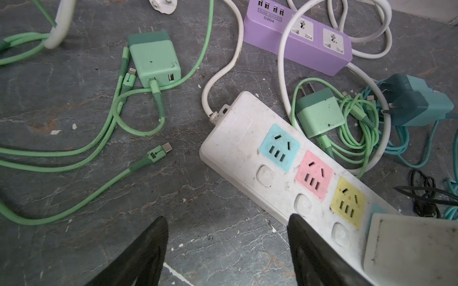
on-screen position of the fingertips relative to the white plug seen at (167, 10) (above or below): below
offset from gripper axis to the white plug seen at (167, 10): left by 2.9 inches and up by 5.1 inches
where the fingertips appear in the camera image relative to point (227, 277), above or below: above
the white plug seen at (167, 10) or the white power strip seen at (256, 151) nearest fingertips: white power strip
